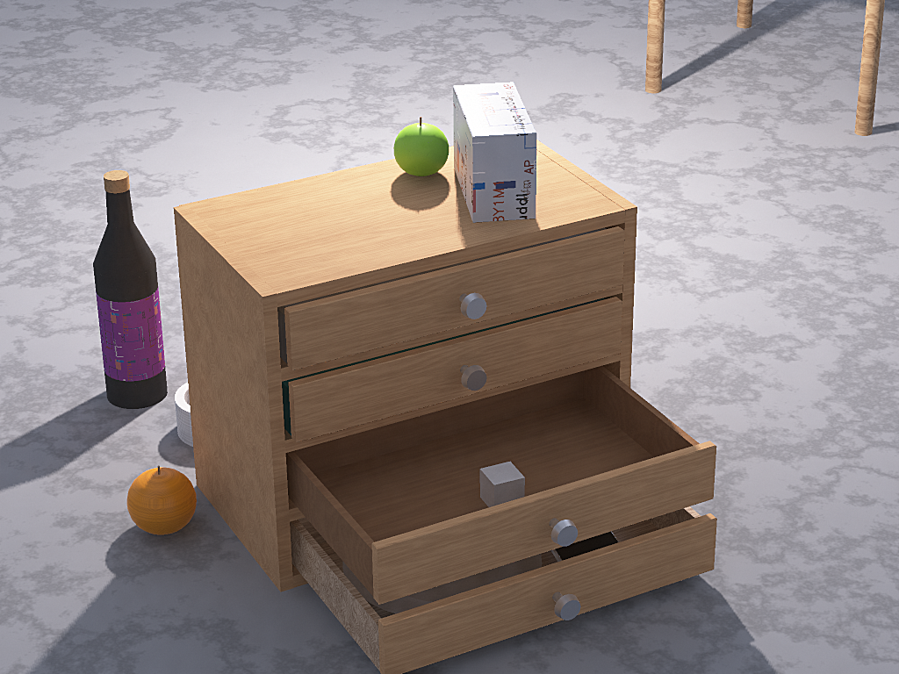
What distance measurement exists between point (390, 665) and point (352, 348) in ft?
1.06

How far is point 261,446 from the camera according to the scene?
2090 mm

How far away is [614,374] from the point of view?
2259 millimetres

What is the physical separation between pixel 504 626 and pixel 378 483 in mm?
221

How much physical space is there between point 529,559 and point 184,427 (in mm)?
502

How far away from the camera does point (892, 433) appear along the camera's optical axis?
2422 mm

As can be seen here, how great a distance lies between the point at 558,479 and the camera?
2.15 meters

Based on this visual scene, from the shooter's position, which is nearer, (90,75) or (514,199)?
(514,199)

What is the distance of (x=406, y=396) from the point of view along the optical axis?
6.892 ft

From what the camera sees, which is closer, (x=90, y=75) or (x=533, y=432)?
(x=533, y=432)

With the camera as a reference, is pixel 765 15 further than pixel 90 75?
Yes

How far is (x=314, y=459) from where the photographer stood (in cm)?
215.3

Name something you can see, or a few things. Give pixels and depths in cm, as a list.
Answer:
- block (501, 483): 207.6 cm
- bottle (128, 305): 242.5 cm

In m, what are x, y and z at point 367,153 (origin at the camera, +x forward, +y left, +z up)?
(3.204, 0.132, 0.295)

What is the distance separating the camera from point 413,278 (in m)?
2.05

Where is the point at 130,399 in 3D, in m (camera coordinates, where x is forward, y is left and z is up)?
(2.487, 0.397, -0.078)

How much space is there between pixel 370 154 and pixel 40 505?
1.07m

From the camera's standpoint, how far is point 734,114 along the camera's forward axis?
333.3 centimetres
